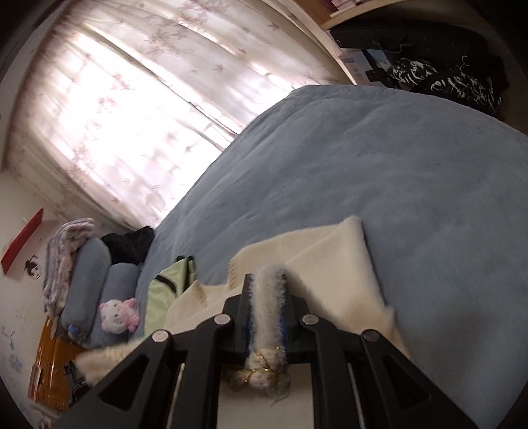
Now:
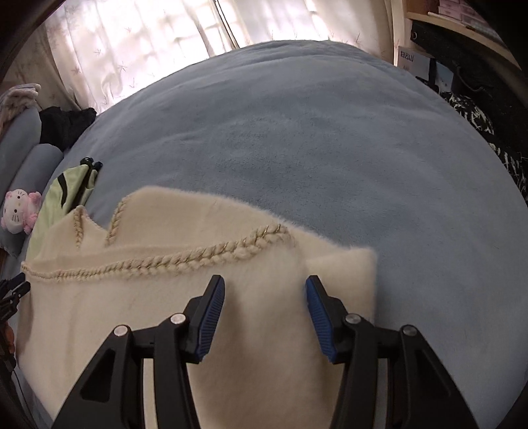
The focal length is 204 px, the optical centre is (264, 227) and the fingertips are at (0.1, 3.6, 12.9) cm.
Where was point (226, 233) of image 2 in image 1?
[294, 247]
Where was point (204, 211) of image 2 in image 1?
[279, 243]
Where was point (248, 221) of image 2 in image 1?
[300, 235]
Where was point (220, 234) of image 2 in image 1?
[291, 246]
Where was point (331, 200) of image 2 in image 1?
[334, 207]
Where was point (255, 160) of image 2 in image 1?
[292, 209]
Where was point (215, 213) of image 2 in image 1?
[285, 241]
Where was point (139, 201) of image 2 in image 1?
[243, 255]
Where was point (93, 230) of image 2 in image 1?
[213, 290]
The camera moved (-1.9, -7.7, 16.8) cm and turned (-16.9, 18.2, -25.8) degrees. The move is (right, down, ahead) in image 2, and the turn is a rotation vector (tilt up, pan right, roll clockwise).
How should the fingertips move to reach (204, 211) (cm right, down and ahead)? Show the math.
In image 1: (279, 243)
Lens distortion: small
Corrected for the turn = (279, 243) rotated by (16.9, -18.2, 25.8) degrees = (220, 173)
Shift in y = 173 - 211 = -38 px
Pixels from centre = 173 - 227 = -54 px
Depth = (focal length * move down - pixels from centre * move ahead) / shift = (204 * (-7.7) - (-54) * 16.8) / (-38) = (-1570.8 - (-907.2)) / (-38) = -663.6 / (-38) = 17.5 cm
Right of the camera: about -5.3 cm
Down from the camera: about -1.4 cm
Offset = (right, down, depth) - fingertips = (-5.3, -1.4, 17.5) - (0.1, 3.6, 12.9) = (-5.4, -5.0, 4.6) cm
Between the fingers? no
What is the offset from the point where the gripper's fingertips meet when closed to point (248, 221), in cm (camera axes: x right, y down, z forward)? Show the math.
In image 1: (300, 235)
Lens distortion: small
Corrected for the turn = (300, 235) rotated by (16.9, -18.2, 25.8) degrees = (243, 176)
Shift in y = 176 - 221 = -45 px
Pixels from centre = 176 - 227 = -51 px
Depth = (focal length * move down - pixels from centre * move ahead) / shift = (204 * (-7.7) - (-51) * 16.8) / (-45) = (-1570.8 - (-856.8)) / (-45) = -714 / (-45) = 15.9 cm
Right of the camera = (x - centre x) * depth / focal length = (248 - 264) * 15.9 / 204 = -1.2 cm
Down from the camera = (y - centre y) * depth / focal length = (221 - 227) * 15.9 / 204 = -0.5 cm
Offset = (right, down, depth) - fingertips = (-1.2, -0.5, 15.9) - (0.1, 3.6, 12.9) = (-1.3, -4.1, 3.0) cm
Between the fingers? no
